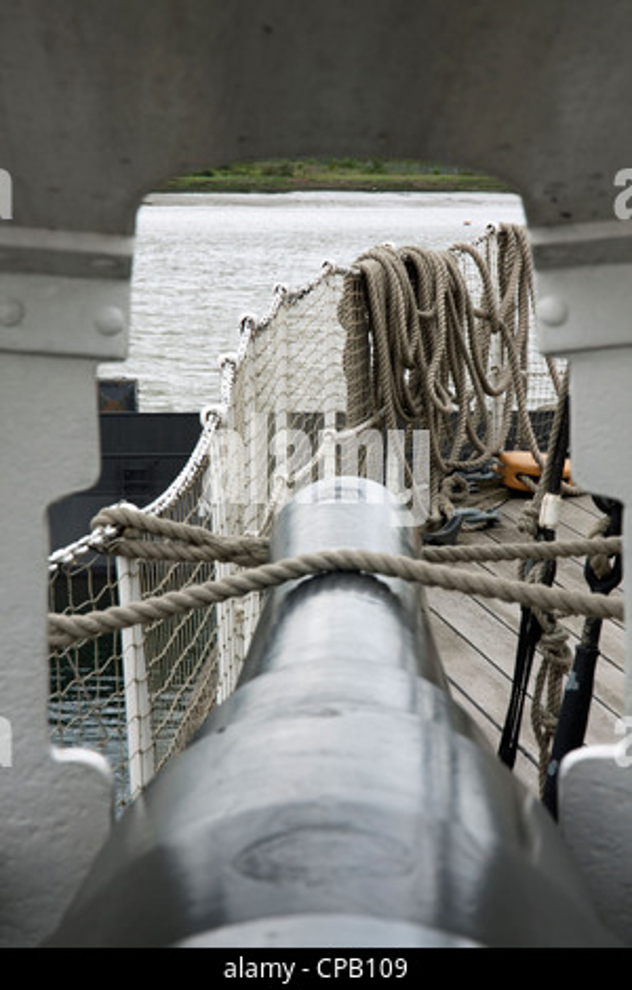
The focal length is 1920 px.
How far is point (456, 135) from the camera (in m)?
2.34
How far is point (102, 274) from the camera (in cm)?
236.1
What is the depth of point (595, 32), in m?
2.26
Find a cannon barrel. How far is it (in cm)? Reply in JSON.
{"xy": [336, 786], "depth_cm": 218.1}
